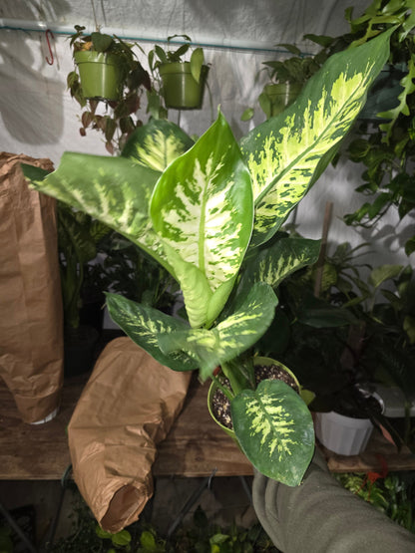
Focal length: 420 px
* **the white flower pot @ 342,432 depth value (millimetres):** 985
* **camera depth of the potted dieffenbachia plant @ 223,240 (millimetres):** 514
* **distance the hanging green planter @ 99,75 to the brown paper sack @ 122,430 (millimetres):** 938
* **the hanging green planter @ 99,75 depth from viewpoint (millimetres):** 1170
